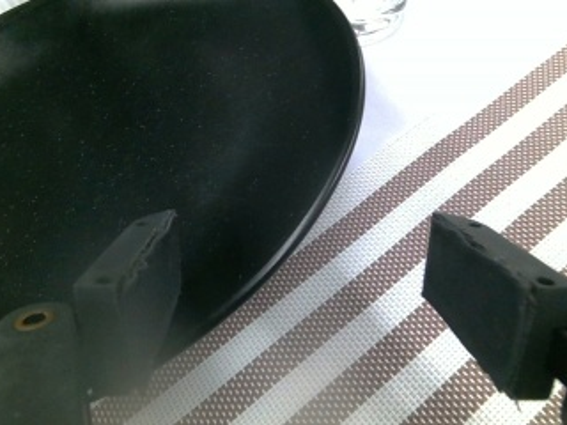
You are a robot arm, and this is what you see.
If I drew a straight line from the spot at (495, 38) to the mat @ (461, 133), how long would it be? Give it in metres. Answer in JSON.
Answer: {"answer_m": 0.068}
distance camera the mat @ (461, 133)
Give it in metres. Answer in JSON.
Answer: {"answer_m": 0.178}
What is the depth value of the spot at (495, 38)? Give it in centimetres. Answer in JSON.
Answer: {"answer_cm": 20.4}
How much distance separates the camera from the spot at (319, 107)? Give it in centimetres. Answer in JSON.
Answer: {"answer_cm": 14.5}
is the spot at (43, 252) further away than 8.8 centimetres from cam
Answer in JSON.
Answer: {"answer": true}
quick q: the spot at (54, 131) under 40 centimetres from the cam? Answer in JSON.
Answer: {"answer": true}
